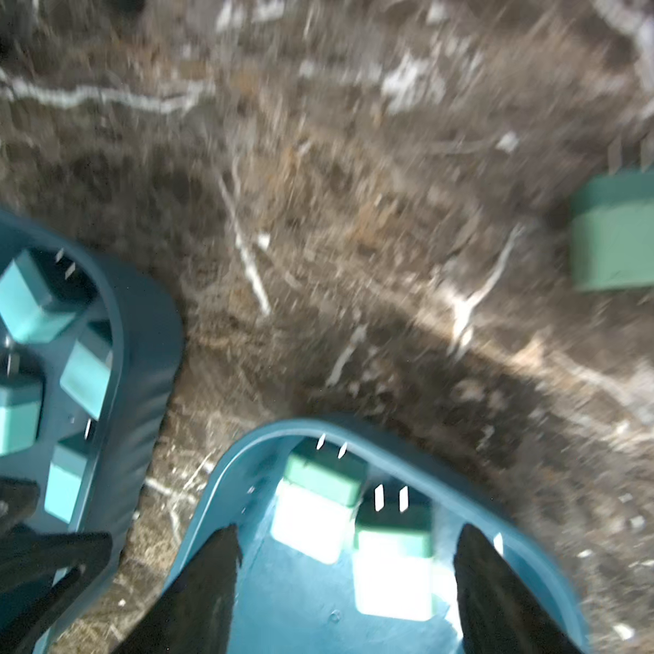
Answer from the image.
how far to the pale mint green cube plug at (x=1, y=400) from the fingertips
[1] 25.9 cm
[2] 14.4 cm
[3] 46.6 cm
-> 1
